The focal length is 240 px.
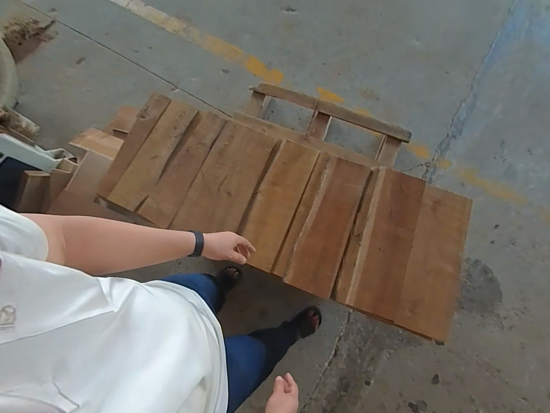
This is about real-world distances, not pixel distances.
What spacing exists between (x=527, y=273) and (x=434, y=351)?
2.308ft

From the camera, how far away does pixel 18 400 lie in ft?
0.537

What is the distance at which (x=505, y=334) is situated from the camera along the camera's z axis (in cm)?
129.1

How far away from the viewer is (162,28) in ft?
6.456

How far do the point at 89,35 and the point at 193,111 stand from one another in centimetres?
189.5

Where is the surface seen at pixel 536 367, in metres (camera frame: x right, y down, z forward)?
(1.362, 0.835, 1.262)

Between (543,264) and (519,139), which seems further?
(519,139)

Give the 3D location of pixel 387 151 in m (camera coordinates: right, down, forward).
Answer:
(0.680, -0.332, 1.462)

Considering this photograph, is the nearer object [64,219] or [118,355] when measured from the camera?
[118,355]

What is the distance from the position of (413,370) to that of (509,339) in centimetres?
56.4

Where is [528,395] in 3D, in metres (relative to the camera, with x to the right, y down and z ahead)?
(1.291, 0.960, 1.235)

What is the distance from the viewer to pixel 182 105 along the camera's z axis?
1.032m

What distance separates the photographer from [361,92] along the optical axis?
1562 millimetres

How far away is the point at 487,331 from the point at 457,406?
0.408 meters

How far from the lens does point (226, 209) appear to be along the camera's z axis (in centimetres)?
92.0

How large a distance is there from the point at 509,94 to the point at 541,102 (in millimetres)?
214

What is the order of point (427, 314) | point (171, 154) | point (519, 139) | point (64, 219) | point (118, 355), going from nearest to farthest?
point (118, 355) → point (64, 219) → point (427, 314) → point (171, 154) → point (519, 139)

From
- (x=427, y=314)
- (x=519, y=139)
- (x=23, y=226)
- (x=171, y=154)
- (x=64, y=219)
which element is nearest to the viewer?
(x=23, y=226)

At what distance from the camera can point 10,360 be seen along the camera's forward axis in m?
0.182

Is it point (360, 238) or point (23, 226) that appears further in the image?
point (360, 238)

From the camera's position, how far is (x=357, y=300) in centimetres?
78.3

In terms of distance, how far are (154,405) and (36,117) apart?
252.3cm

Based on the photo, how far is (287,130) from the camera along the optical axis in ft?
4.730
